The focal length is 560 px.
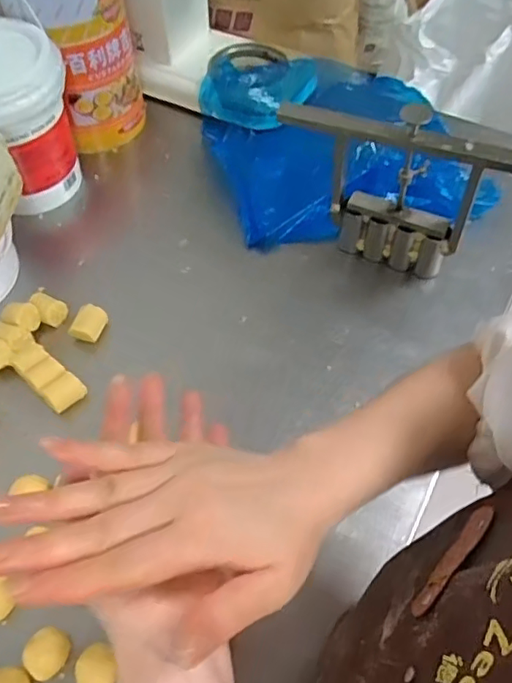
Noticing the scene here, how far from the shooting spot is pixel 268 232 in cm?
86.5

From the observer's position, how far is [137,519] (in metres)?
0.262

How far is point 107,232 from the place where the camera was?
0.880m

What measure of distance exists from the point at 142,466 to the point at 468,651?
0.172m

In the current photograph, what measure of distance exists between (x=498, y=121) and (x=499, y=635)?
1184mm

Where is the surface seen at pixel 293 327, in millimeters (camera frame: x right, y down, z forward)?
(52, -17, 787)

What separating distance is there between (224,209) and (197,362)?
25.7 cm

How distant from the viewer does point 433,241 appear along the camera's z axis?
2.569 ft

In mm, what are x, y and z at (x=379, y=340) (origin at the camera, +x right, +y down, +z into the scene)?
(165, 0, 757)

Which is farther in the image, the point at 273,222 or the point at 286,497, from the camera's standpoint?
the point at 273,222

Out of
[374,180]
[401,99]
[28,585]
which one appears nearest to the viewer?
[28,585]

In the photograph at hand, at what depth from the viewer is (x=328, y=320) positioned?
788 millimetres

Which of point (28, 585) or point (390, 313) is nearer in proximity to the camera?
point (28, 585)

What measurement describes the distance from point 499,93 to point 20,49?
2.863 ft

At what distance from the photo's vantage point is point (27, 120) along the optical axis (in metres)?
0.770

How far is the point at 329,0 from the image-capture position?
1079 mm

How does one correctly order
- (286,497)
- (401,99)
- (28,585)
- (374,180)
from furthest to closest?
(401,99) > (374,180) > (286,497) > (28,585)

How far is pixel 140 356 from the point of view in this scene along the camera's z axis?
0.792m

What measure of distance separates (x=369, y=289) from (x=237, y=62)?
53.0 cm

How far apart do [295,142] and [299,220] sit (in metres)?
0.182

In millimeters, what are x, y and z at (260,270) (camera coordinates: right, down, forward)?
(7, -101, 839)

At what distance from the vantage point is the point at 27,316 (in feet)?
2.436

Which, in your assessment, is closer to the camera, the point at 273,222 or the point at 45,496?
the point at 45,496
